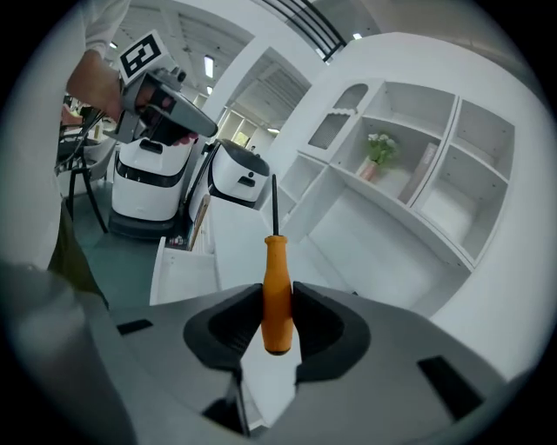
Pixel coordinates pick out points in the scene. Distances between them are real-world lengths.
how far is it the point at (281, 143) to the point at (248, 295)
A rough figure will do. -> Around 169 centimeters.
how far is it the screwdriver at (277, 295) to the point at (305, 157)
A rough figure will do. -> Around 78 centimeters.
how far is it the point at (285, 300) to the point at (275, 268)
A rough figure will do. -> Around 3 centimeters.
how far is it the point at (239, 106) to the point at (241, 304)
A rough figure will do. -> Around 651 centimeters.
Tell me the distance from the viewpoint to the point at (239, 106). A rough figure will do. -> Around 428 centimeters.
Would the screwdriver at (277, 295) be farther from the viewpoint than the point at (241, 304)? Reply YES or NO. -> YES.
